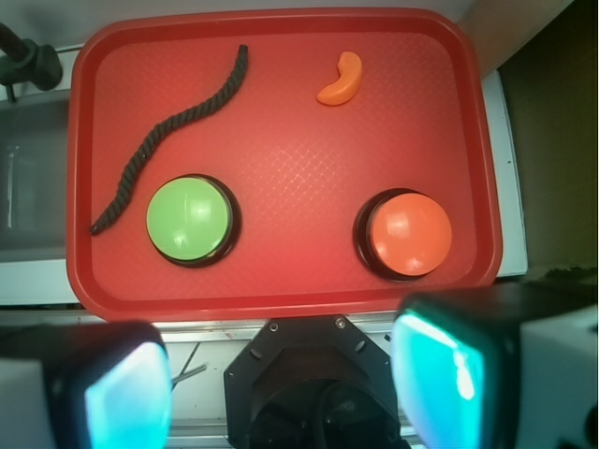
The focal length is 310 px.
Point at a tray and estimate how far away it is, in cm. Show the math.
Position in the image: (282, 281)
Edge pixels: (68, 172), (491, 154)
Span in the image = √((491 − 68)² + (172 − 154)²) = 423 px
Real span ≈ 42.3 cm
Distance from the camera = focal length × real span / span in the image = 310 × 42.3 / 423 = 31.0 cm
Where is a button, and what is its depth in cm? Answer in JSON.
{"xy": [189, 219], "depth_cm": 26.5}
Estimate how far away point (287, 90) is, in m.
0.310
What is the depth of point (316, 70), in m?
0.312
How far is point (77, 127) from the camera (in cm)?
29.6
